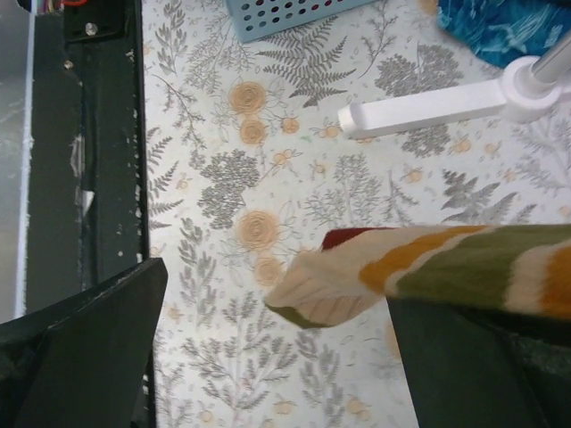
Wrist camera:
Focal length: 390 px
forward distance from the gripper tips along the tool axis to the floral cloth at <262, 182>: 197 mm.
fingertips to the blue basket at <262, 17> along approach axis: 337 mm.
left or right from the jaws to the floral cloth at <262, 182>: Left.
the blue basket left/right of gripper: Left.
